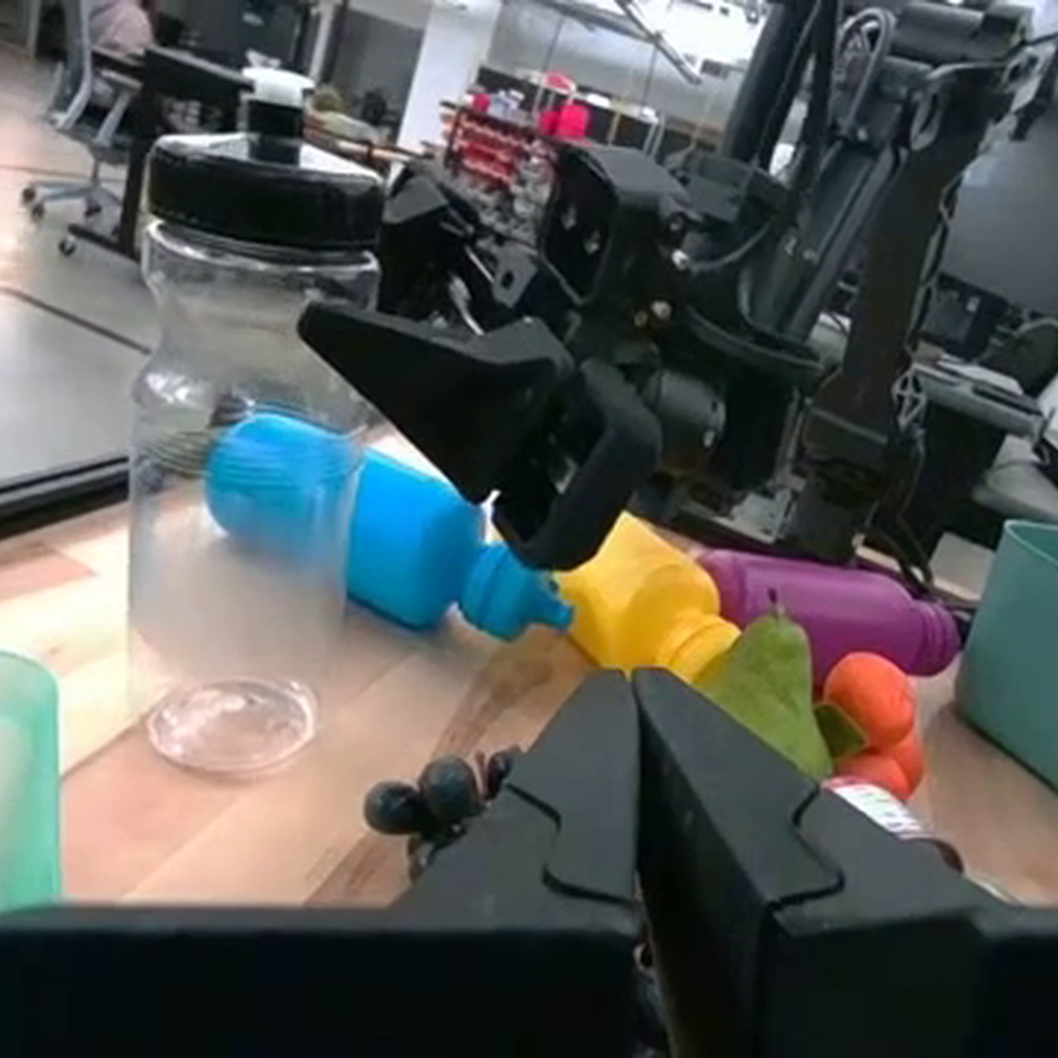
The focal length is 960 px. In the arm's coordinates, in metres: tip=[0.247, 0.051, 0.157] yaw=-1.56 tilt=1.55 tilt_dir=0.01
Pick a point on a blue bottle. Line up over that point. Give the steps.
Blue bottle: at (424, 559)
Spot straight below the gripper: below the image
Gap right in the image ≈ -0.031 m
Gap up in the image ≈ 0.331 m
Image right, in the arm's axes = (cos(yaw), sin(yaw)) = (cos(-1.56), sin(-1.56)) = (0.011, -1.000)
Image up, in the arm's axes = (-sin(yaw), cos(yaw)) = (1.000, 0.011)
Move = gap right × image right + gap up × image up = -0.031 × (0.011, -1.000) + 0.331 × (1.000, 0.011) = (0.331, 0.035) m
Target = tip + move = (0.247, 0.051) + (0.331, 0.035) = (0.578, 0.086) m
Length of the move = √(0.331² + 0.035²) = 0.333 m
Lined up before the move (within 0.02 m)? 0.333 ≥ 0.02, so no
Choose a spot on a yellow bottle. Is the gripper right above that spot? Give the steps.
Yellow bottle: at (645, 598)
Spot straight below the gripper: below the image
Gap right in the image ≈ 0.077 m
Gap up in the image ≈ 0.331 m
Image right, in the arm's axes = (cos(yaw), sin(yaw)) = (cos(-1.56), sin(-1.56)) = (0.011, -1.000)
Image up, in the arm's axes = (-sin(yaw), cos(yaw)) = (1.000, 0.011)
Move = gap right × image right + gap up × image up = 0.077 × (0.011, -1.000) + 0.331 × (1.000, 0.011) = (0.332, -0.073) m
Target = tip + move = (0.247, 0.051) + (0.332, -0.073) = (0.579, -0.022) m
Length of the move = √(0.332² + (-0.073)²) = 0.340 m
Lined up (within 0.02 m)? 0.340 ≥ 0.02, so no
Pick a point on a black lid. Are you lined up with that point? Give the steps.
Black lid: at (248, 186)
Spot straight below the gripper: below the image
Gap right in the image ≈ -0.107 m
Gap up in the image ≈ 0.190 m
Image right, in the arm's axes = (cos(yaw), sin(yaw)) = (cos(-1.56), sin(-1.56)) = (0.011, -1.000)
Image up, in the arm's axes = (-sin(yaw), cos(yaw)) = (1.000, 0.011)
Move = gap right × image right + gap up × image up = -0.107 × (0.011, -1.000) + 0.190 × (1.000, 0.011) = (0.189, 0.109) m
Target = tip + move = (0.247, 0.051) + (0.189, 0.109) = (0.436, 0.160) m
Length of the move = √(0.189² + 0.109²) = 0.218 m
Lined up (within 0.02 m)? 0.218 ≥ 0.02, so no
